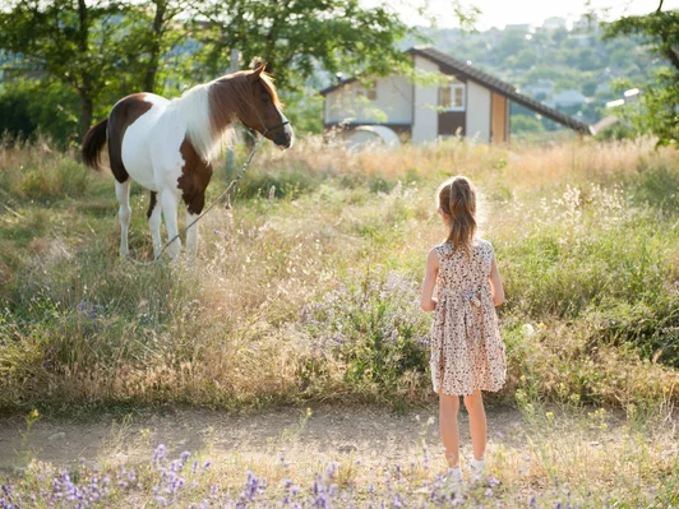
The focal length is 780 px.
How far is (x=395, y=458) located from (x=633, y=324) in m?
2.40

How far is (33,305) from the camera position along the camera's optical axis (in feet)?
19.3

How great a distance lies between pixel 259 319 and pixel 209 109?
78.0 inches

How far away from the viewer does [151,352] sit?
517 centimetres

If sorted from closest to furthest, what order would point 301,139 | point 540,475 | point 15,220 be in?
point 540,475, point 15,220, point 301,139

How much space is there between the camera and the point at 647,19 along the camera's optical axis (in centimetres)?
1290

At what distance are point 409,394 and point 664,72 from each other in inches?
412

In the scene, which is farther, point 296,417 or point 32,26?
point 32,26

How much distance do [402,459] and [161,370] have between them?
169 centimetres

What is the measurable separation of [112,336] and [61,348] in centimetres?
33

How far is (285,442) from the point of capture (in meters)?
4.51

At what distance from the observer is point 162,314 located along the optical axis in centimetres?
568

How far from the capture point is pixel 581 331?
5.59 metres

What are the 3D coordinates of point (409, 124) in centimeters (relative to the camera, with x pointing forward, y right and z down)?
(3826, 343, -641)

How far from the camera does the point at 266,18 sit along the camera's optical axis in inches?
572

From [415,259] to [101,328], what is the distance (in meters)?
2.65

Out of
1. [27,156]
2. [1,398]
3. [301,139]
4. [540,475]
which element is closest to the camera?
[540,475]

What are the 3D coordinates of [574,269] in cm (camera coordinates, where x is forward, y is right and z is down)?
(628, 191, 12)

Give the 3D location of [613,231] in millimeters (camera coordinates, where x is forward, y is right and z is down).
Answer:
(6883, 2437, -205)

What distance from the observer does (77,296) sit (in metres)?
5.71

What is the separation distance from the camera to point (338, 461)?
4.17 metres

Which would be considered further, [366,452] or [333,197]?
[333,197]
